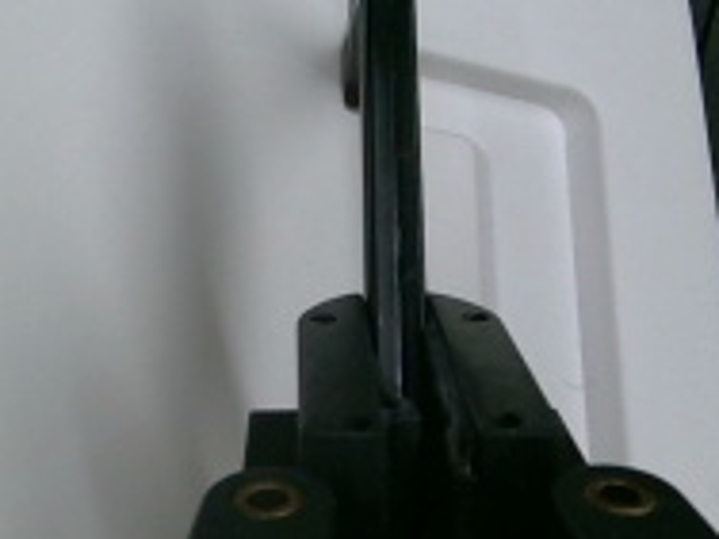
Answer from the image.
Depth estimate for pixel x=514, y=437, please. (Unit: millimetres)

about 78 millimetres

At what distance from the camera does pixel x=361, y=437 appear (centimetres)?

about 7.9 centimetres

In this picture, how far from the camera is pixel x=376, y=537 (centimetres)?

about 7.9 centimetres

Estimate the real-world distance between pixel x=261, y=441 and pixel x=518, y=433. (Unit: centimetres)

about 2.9 centimetres

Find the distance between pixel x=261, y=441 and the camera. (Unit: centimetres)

about 9.1 centimetres

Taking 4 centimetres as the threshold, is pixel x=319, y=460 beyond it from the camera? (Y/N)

Y

